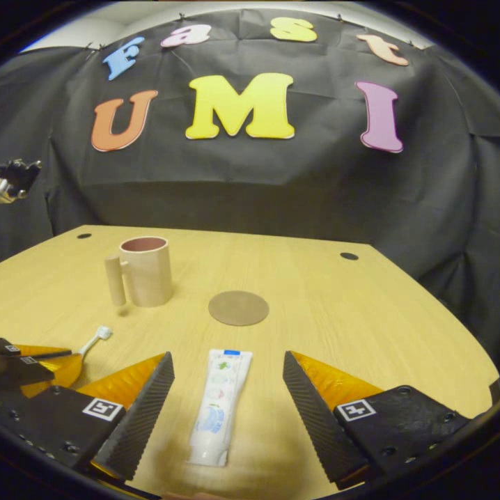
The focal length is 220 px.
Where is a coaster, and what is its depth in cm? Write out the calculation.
Location: (239, 308)
Edges: (208, 308), (269, 308)
Size in the image = 269 - 208 = 61 px
Physical size: about 9.2 cm
Depth = focal length * physical size / size in the image = 220 * 9.2 / 61 = 33.2 cm
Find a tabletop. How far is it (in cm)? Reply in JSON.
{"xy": [377, 313], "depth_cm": 31.1}
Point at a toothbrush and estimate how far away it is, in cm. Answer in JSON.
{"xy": [95, 338], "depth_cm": 23.5}
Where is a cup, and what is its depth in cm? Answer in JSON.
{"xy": [144, 271], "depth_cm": 29.9}
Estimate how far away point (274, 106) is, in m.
0.563
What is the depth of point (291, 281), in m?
0.418
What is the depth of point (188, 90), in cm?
58.1
